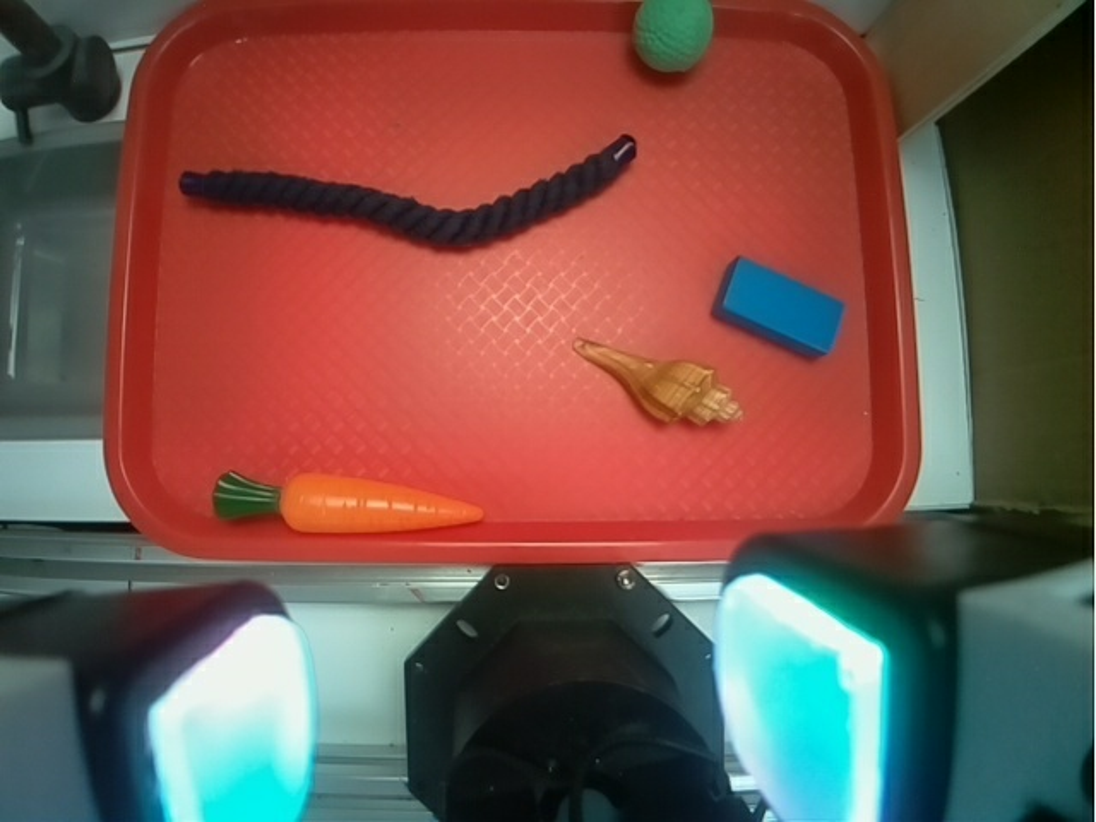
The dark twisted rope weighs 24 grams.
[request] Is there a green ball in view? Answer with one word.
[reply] Yes
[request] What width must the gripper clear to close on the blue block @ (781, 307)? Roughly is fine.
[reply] Around 3 cm, I'd say.
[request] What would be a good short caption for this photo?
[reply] Assorted objects on a red tray
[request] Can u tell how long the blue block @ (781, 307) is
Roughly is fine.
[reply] It's 6 cm long.
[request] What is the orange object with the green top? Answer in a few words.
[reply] A toy carrot
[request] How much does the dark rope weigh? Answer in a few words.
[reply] 24 grams
